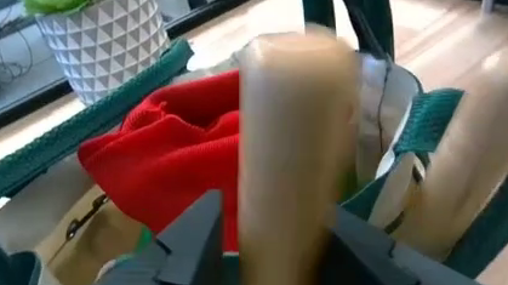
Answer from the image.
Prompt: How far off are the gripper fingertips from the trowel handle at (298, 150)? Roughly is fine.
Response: 5cm

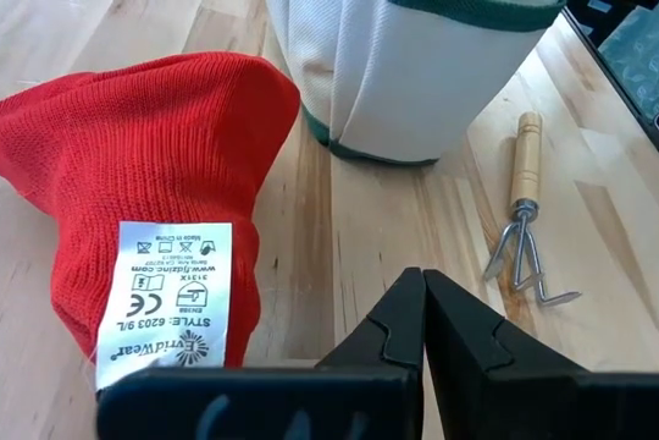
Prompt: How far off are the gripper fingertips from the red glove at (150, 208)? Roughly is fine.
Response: 8cm

